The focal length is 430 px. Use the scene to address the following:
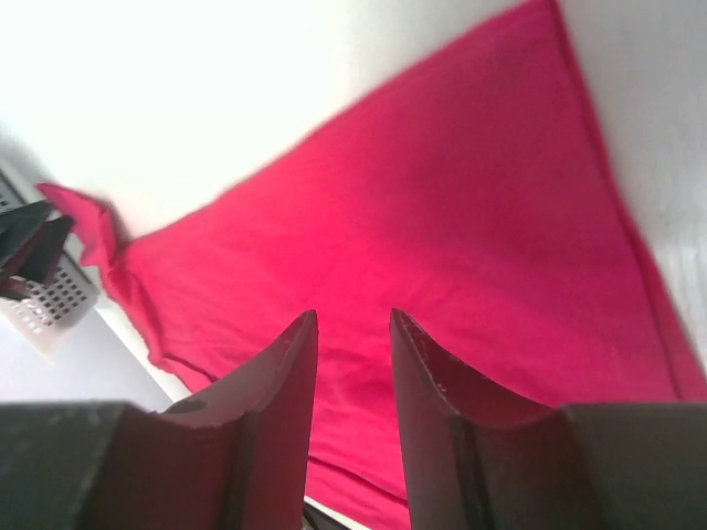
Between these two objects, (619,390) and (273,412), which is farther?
(619,390)

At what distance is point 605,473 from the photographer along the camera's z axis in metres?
0.029

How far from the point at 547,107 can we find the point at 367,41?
59mm

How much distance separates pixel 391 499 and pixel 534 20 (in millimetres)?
354

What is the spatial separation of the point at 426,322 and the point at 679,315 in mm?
95

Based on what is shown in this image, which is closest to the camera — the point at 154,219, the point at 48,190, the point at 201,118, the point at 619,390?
the point at 619,390

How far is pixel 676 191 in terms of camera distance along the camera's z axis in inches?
4.11

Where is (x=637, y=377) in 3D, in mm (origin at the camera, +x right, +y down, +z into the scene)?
(94, 35, 142)

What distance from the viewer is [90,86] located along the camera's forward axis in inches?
10.56

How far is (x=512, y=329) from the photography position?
165 mm

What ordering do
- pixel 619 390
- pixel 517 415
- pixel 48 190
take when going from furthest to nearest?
pixel 48 190, pixel 619 390, pixel 517 415

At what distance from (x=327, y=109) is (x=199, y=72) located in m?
0.075

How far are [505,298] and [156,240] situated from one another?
0.290 metres

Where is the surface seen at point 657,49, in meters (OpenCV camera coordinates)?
(0.065, -0.047, 0.091)

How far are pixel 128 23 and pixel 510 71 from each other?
0.617ft

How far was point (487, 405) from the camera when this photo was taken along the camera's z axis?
0.232 ft

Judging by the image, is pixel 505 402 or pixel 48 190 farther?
pixel 48 190

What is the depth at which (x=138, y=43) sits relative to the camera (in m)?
0.209

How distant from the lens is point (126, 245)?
41.0 centimetres

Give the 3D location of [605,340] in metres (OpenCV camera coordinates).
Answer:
(0.083, 0.023, 0.141)

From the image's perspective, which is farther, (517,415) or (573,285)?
(573,285)

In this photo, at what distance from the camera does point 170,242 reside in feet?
1.088

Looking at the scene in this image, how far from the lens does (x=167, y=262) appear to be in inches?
14.29
